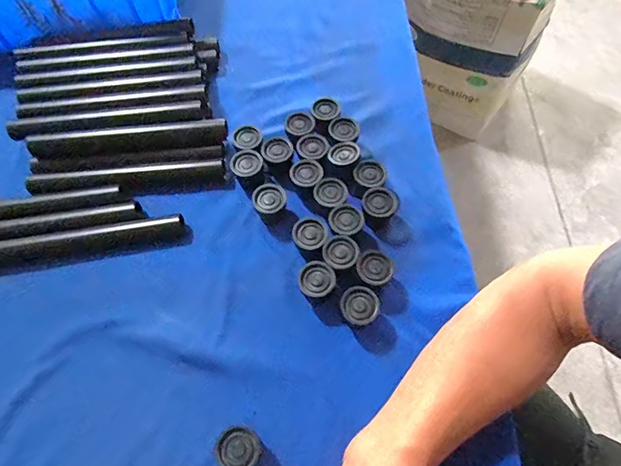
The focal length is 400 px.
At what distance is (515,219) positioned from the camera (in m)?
1.188

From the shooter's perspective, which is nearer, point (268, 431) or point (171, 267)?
point (268, 431)

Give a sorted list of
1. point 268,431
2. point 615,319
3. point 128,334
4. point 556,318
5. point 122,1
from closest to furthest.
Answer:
point 615,319 → point 556,318 → point 268,431 → point 128,334 → point 122,1

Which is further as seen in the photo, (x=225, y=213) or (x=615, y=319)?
(x=225, y=213)

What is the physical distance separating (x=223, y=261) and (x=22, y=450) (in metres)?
0.237

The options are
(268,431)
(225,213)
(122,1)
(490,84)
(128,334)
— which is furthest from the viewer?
(490,84)

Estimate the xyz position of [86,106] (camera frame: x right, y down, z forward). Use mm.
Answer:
(-265, -149, 471)

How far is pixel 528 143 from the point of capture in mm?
1300

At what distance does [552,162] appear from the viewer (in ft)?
4.183

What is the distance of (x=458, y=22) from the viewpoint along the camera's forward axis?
98.2 cm

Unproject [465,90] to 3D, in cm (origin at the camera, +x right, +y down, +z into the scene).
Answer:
(44.9, -41.2, 115.5)

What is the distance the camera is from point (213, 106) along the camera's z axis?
0.520 meters

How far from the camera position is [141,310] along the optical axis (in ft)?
1.296

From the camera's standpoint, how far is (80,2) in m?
0.506

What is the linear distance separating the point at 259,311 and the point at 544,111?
4.546 ft

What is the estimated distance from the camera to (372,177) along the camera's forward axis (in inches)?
16.81

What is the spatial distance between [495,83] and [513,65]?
7.5cm

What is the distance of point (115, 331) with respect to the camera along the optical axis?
0.389 meters

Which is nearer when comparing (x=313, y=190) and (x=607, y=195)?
(x=313, y=190)

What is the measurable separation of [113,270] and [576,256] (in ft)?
1.393

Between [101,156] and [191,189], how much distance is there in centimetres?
10.9

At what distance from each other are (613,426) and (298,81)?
3.525ft

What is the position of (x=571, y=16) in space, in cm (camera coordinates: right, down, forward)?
(95.2, -78.9, 145.8)
